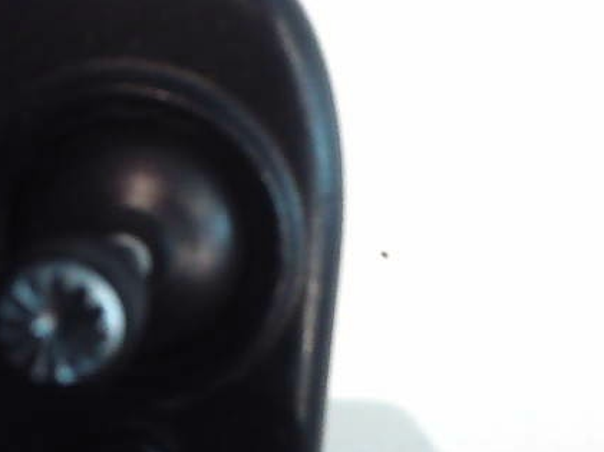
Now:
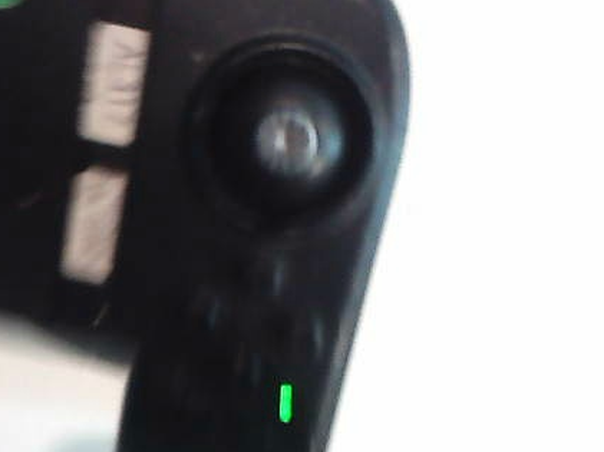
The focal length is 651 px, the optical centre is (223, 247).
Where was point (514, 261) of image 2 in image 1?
[548, 317]
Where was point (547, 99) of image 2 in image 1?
[561, 87]
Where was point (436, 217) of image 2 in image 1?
[429, 271]
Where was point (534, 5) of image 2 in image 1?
out of view
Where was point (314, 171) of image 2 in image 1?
[199, 274]
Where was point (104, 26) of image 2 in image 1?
out of view
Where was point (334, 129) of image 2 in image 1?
[218, 203]
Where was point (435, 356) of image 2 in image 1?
out of view
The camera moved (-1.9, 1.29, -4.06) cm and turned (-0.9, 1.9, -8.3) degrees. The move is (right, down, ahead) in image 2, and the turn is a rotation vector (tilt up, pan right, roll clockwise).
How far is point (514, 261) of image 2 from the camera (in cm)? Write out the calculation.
Match in image 1: (548, 317)
Lens distortion: small
Corrected for the turn = (548, 317) rotated by (0.9, -1.9, 8.3) degrees = (508, 350)
Shift in y = 350 - 261 = 89 px
Pixels from centre = 350 - 247 = 103 px
Depth = (focal length × move down - pixels from centre × move ahead) / shift = (651 × 1.29 - 103 × (-4.06)) / 89 = (839.79 - (-418.18)) / 89 = 1257.97 / 89 = 14.1 cm
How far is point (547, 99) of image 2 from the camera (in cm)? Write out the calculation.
Match in image 1: (561, 87)
Lens distortion: small
Corrected for the turn = (561, 87) rotated by (0.9, -1.9, 8.3) degrees = (555, 127)
Shift in y = 127 - 99 = 28 px
Pixels from centre = 127 - 247 = -120 px
Depth = (focal length × move down - pixels from centre × move ahead) / shift = (651 × 1.29 - (-120) × (-4.06)) / 28 = (839.79 - 487.2) / 28 = 352.59 / 28 = 12.6 cm
